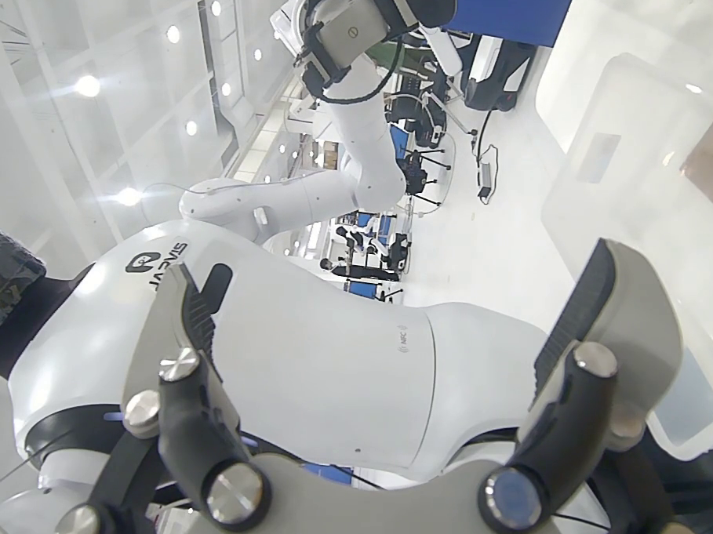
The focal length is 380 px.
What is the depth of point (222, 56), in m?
5.081
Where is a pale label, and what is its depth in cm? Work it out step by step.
Location: (598, 147)
Opposite edges: (587, 182), (608, 134)
Size in pixels = sqrt((608 - 587)^2 + (182 - 134)^2) = 52 px
True size: about 5.9 cm
Depth = focal length * true size / size in pixels = 380 * 5.9 / 52 = 43.1 cm
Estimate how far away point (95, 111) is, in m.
3.454
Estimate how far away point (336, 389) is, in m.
0.420
